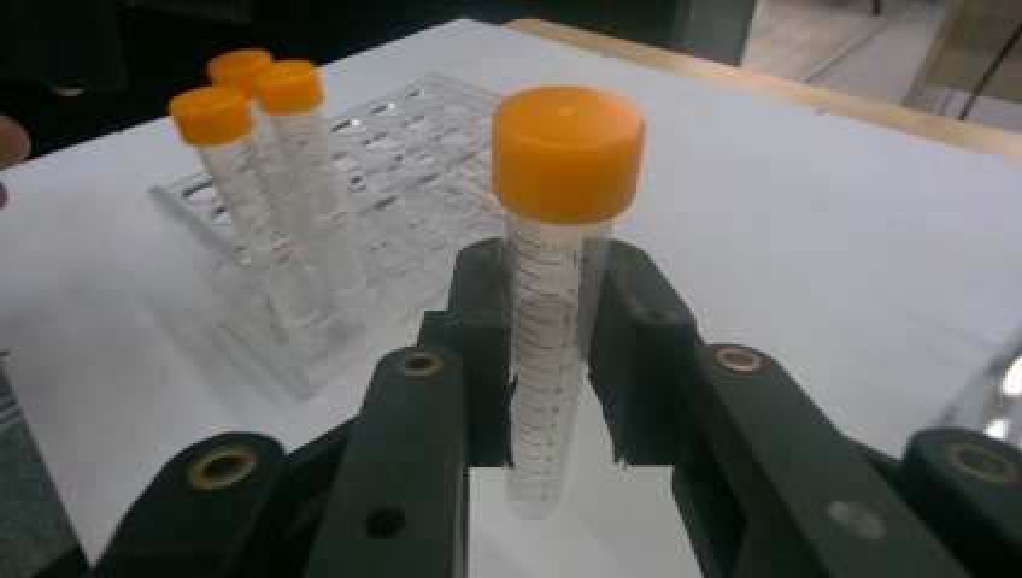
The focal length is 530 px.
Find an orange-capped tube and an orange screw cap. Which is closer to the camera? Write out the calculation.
Orange-capped tube: pixel (570, 131), depth ≈ 6.0 cm
Orange screw cap: pixel (285, 83), depth ≈ 16.3 cm
Compare the depths: 6.0 < 16.3
Closer to the camera: orange-capped tube
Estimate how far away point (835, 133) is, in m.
0.375
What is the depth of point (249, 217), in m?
0.177
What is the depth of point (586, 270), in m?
0.073
